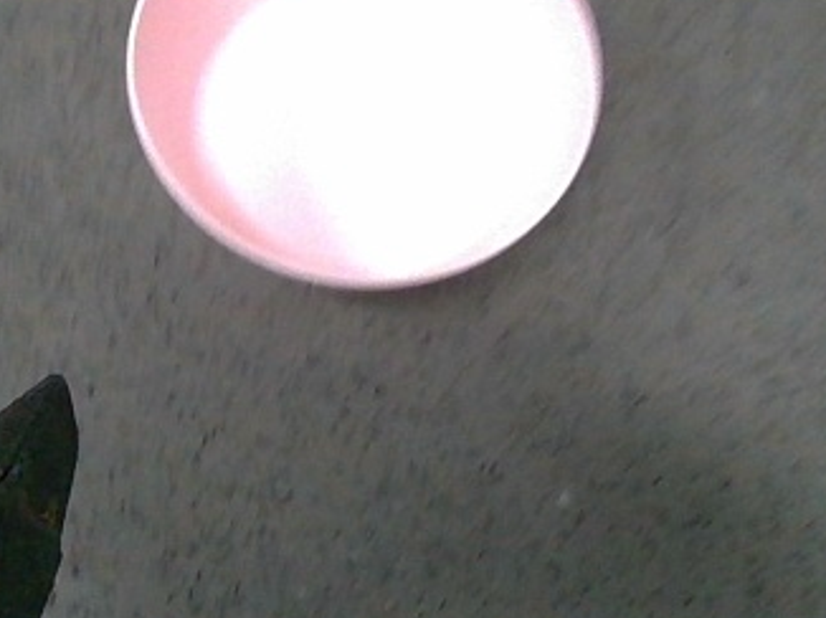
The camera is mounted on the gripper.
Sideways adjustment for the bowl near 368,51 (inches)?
Estimate: 0.6 inches to the left.
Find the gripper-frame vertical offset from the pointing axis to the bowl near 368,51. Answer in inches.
It's 2.0 inches down in the gripper's frame.
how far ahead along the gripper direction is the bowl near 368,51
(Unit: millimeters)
206 millimeters from the fingertips.
